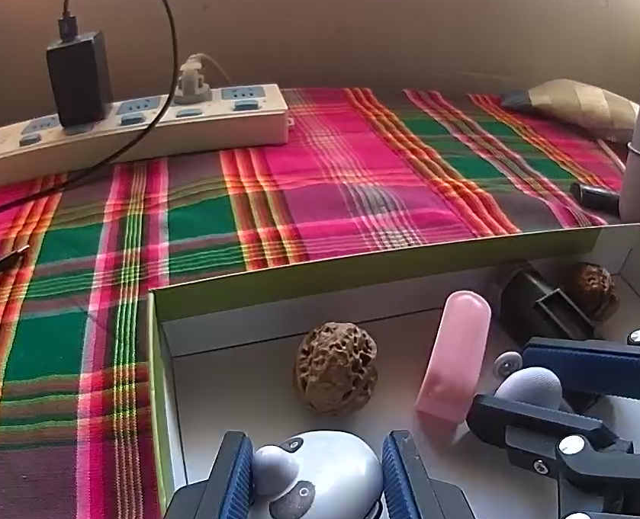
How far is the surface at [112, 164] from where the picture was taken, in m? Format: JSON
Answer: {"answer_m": 0.310}
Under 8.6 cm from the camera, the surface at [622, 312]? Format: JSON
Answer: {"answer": false}
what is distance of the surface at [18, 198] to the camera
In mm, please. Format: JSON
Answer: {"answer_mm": 278}
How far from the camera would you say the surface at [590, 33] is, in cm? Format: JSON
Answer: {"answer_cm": 50.8}
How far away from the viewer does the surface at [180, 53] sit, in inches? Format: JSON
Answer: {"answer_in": 18.1}
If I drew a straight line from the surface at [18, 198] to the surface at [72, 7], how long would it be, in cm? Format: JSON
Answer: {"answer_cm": 26.5}
